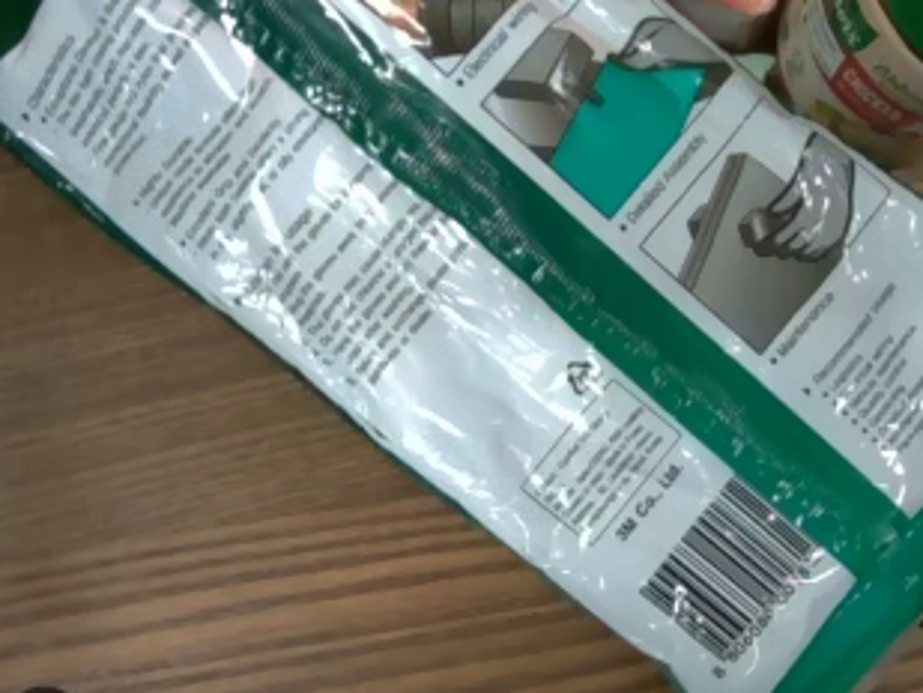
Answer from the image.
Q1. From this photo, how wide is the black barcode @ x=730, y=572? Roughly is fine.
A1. About 0.04 m

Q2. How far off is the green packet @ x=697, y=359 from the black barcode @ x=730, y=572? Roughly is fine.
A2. About 0.05 m

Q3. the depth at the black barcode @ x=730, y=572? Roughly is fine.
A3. About 0.23 m

